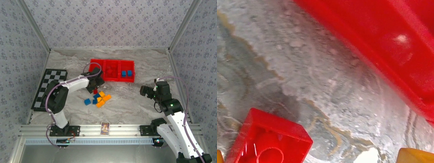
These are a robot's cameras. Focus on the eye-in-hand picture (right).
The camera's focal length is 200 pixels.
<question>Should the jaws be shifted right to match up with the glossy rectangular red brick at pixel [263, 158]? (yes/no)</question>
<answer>No</answer>
